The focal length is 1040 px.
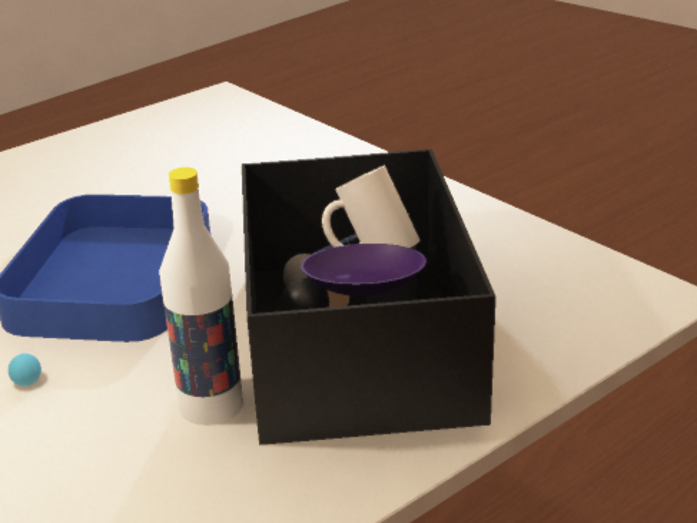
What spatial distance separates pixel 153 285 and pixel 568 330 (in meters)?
0.568

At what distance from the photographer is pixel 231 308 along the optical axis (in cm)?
114.7

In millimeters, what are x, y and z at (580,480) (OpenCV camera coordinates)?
(457, 432, 2088)

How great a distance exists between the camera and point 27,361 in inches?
49.14

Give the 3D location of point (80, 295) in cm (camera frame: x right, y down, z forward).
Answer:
(-37.3, 4.8, 143.9)

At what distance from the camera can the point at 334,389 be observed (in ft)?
3.712

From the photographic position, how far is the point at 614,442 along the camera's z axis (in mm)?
2185

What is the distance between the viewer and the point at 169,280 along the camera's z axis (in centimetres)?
110.5

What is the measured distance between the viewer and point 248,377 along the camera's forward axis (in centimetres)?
126.9

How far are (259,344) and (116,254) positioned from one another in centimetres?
52.1

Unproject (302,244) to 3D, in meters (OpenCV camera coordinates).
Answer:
(-0.065, -0.024, 1.467)

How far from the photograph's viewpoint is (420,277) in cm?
145.3

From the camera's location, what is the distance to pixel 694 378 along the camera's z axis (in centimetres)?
236.1

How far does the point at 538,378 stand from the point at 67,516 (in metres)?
0.559

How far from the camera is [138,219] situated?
5.251 feet
